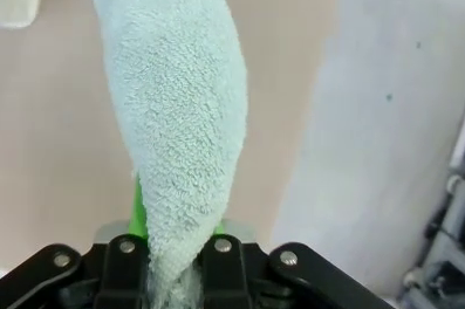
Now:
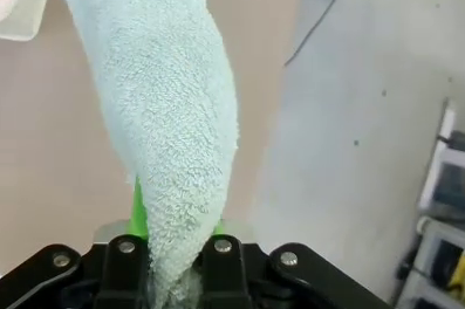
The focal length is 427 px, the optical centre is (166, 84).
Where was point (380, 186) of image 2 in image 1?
[411, 142]
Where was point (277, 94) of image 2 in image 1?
[313, 77]
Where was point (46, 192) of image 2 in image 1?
[55, 191]
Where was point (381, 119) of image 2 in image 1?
[415, 73]
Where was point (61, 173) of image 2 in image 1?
[70, 171]
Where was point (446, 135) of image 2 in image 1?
out of view
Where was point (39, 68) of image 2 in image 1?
[39, 57]
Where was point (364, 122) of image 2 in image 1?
[398, 75]
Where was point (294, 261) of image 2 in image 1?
on the gripper
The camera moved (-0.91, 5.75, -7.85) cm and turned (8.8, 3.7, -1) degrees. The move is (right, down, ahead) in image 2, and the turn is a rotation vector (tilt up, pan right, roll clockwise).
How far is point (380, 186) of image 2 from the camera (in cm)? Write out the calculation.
In image 1: (411, 142)
Lens distortion: too large to triangulate
Depth by eye ≈ 162.2 cm
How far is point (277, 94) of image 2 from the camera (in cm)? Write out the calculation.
In image 1: (313, 77)
Lens distortion: too large to triangulate
Depth by eye ≈ 58.1 cm
